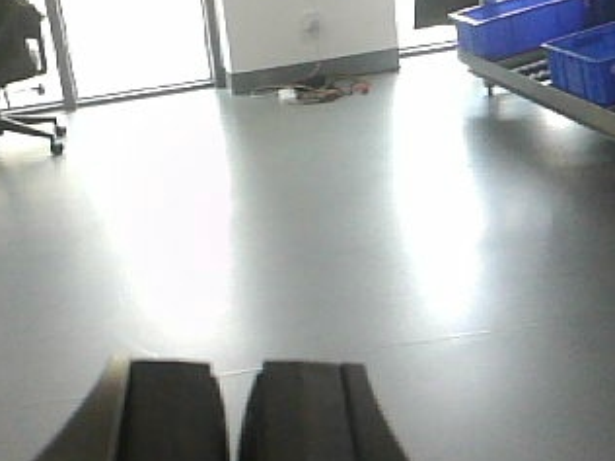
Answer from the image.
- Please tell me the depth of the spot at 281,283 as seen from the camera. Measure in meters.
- ~2.582 m
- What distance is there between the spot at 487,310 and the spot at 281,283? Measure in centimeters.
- ~56.1 cm
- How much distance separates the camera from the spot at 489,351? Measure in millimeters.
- ~2116 mm
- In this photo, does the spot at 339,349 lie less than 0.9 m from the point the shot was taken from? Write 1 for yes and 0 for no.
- 0
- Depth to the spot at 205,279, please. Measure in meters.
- ~2.664 m
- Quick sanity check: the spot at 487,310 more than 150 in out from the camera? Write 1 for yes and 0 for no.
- 0
